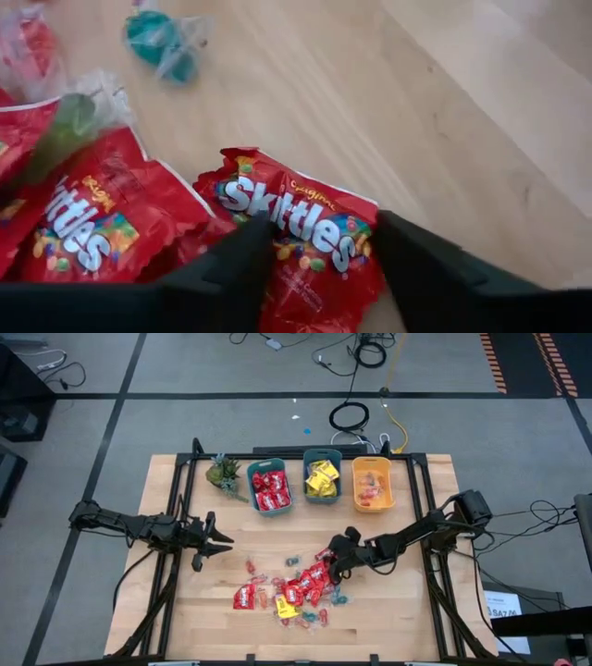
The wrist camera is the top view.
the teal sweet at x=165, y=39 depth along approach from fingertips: 2.8 centimeters
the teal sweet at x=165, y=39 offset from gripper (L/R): Left by 6.1 centimeters
